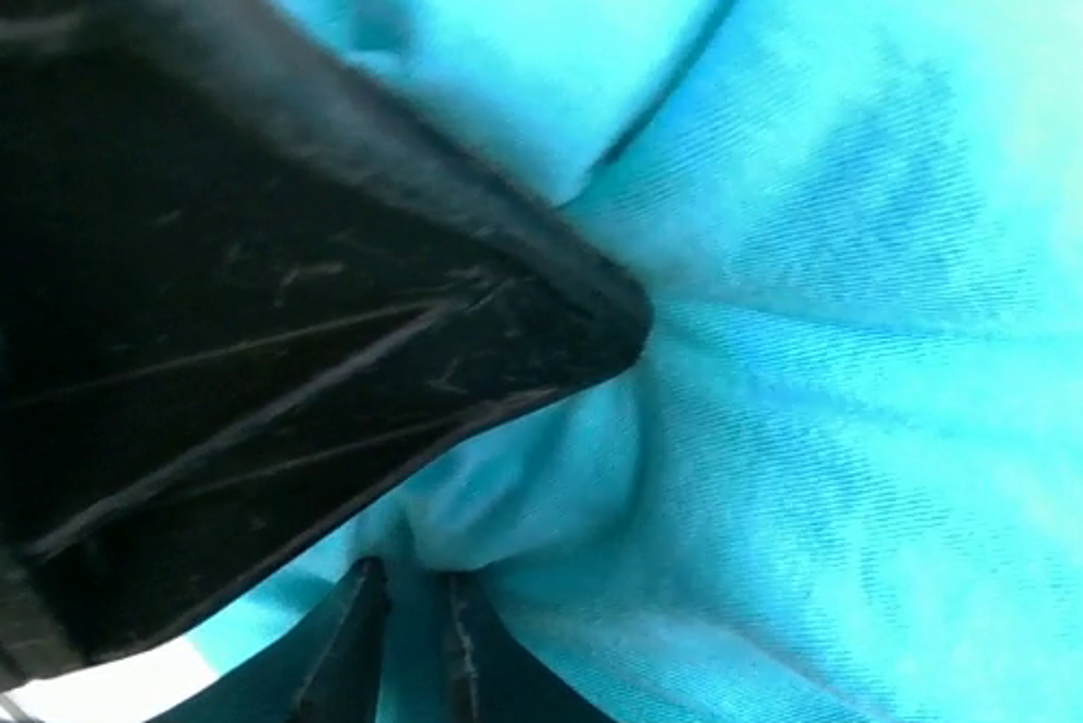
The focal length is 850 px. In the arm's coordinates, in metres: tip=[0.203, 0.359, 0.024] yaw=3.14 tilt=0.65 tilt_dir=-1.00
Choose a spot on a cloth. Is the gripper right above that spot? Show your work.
Cloth: at (847, 509)
Where the gripper would land: (409, 585)
Offset right in the picture ≈ 0.065 m
Offset up in the picture ≈ 0.031 m
Picture right, in the arm's axes = (cos(yaw), sin(yaw)) = (cos(3.14), sin(3.14)) = (-1.000, 0.002)
Picture up, in the arm's axes = (-sin(yaw), cos(yaw)) = (-0.002, -1.000)
Move = offset right × picture right + offset up × picture up = 0.065 × (-1.000, 0.002) + 0.031 × (-0.002, -1.000) = (-0.065, -0.031) m
Goal = tip + move = (0.203, 0.359) + (-0.065, -0.031) = (0.138, 0.328) m
Length of the move = √((-0.065)² + (-0.031)²) = 0.072 m
Lined up (within 0.02 m)? 0.072 ≥ 0.02, so no
